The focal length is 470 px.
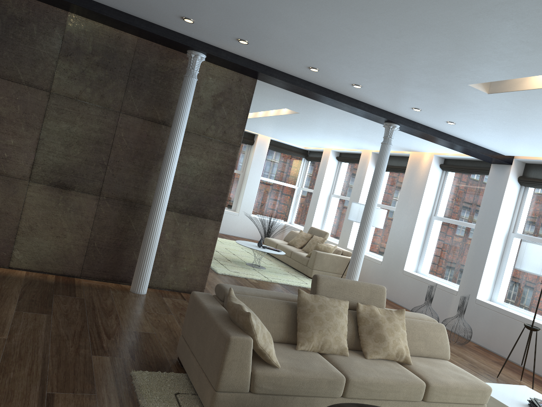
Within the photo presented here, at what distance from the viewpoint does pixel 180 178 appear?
5846mm

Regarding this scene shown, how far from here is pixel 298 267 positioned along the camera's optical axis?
9962 mm

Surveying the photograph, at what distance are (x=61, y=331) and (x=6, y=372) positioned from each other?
863 millimetres

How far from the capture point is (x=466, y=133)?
656cm

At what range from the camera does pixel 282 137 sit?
12.6m

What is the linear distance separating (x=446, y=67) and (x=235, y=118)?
2.75 metres

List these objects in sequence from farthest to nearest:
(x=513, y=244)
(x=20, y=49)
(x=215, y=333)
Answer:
(x=513, y=244) > (x=20, y=49) > (x=215, y=333)

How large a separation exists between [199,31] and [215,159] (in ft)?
5.37

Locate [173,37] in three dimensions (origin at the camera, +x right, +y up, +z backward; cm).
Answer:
(-108, 183, -518)

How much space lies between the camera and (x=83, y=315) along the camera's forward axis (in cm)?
437

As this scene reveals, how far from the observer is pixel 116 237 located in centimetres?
563

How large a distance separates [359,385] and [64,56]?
4.49 m

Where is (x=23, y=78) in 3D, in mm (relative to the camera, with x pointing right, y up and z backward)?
(-2657, 1341, -5029)

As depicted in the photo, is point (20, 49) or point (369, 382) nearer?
point (369, 382)

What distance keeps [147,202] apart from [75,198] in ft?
2.66

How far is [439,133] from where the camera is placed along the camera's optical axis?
685 cm

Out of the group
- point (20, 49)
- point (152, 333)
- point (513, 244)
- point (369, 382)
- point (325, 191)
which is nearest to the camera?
point (369, 382)

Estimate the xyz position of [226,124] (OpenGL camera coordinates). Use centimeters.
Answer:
(-56, 101, -599)

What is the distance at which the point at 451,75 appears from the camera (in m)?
4.34

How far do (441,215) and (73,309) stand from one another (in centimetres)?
703

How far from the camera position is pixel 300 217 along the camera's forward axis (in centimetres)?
1407

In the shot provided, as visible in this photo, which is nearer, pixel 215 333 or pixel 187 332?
pixel 215 333

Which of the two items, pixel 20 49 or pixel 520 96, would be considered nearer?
pixel 520 96
